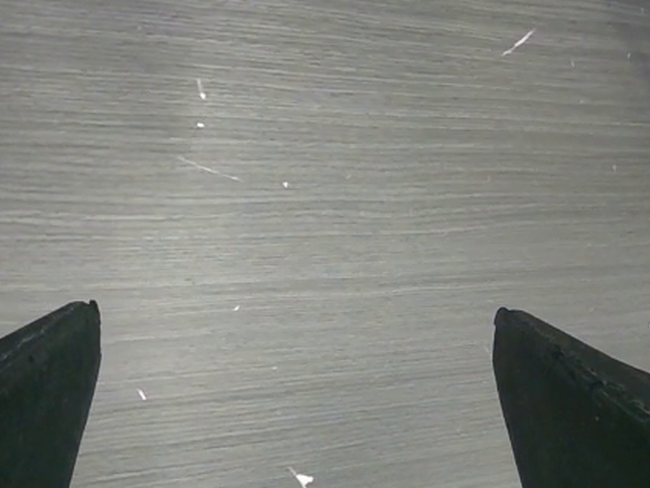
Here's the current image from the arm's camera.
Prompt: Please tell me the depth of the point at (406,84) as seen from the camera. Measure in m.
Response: About 0.367 meters.

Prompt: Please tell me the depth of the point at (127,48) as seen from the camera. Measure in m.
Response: About 0.310 meters.

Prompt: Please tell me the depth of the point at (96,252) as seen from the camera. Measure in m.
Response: About 0.331 meters.

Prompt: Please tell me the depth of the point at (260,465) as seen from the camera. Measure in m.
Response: About 0.403 meters.

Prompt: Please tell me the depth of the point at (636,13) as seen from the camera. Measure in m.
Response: About 0.407 meters.

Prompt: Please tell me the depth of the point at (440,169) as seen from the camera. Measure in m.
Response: About 0.390 meters.

